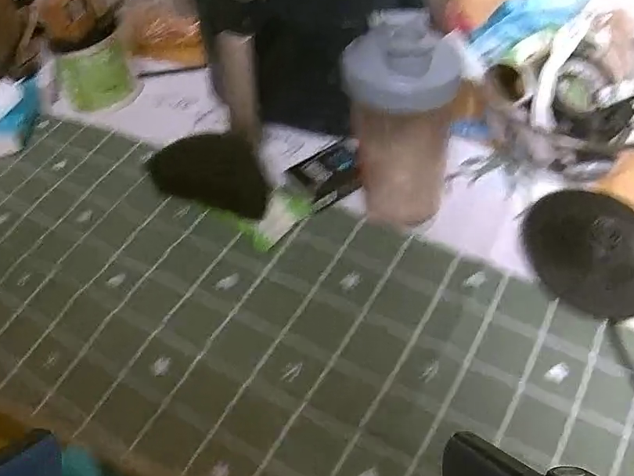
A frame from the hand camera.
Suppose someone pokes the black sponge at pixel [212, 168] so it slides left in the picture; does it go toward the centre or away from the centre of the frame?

Away from the centre.

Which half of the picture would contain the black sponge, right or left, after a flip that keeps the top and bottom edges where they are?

Right.

